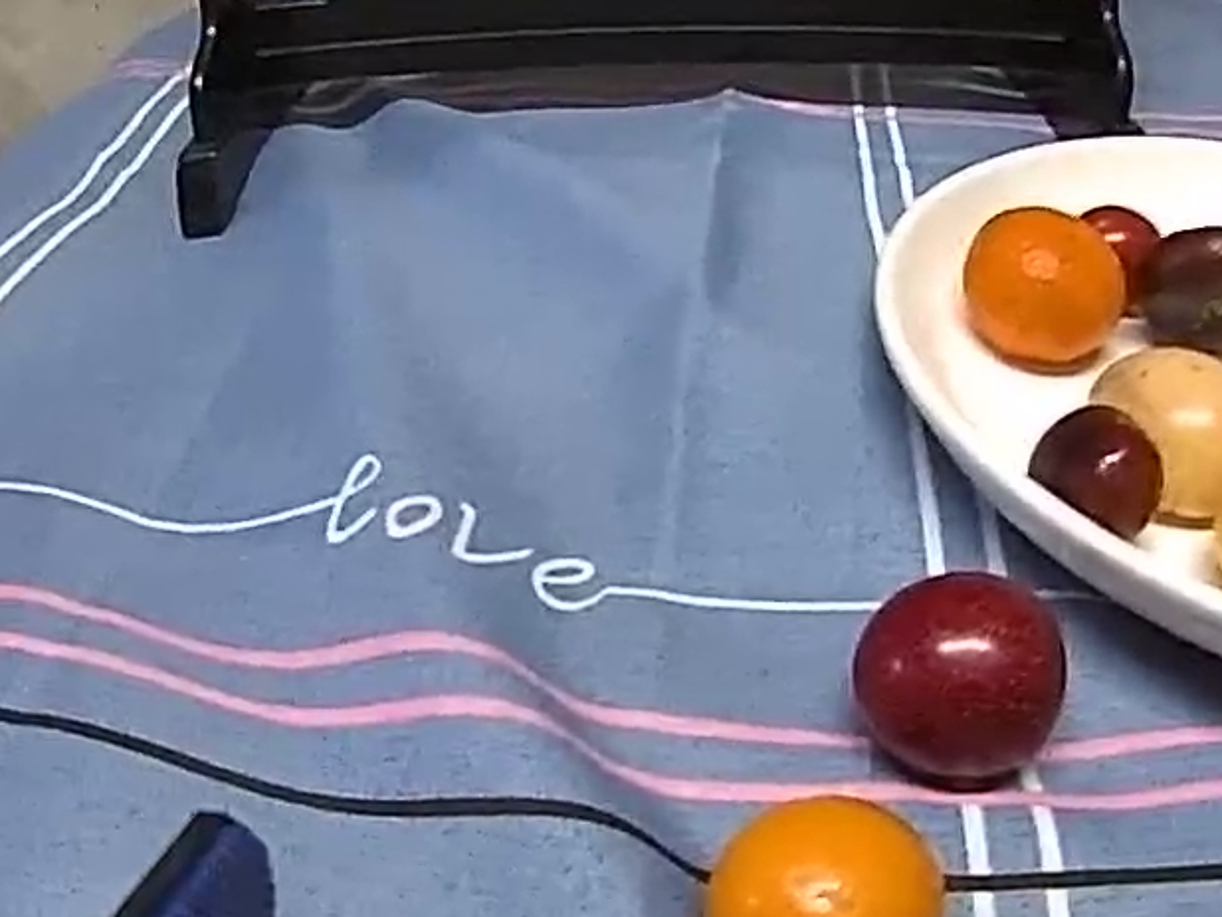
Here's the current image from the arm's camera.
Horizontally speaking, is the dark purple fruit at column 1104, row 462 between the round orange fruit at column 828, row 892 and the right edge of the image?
yes
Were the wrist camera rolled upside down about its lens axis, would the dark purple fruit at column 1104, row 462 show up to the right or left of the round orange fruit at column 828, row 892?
left
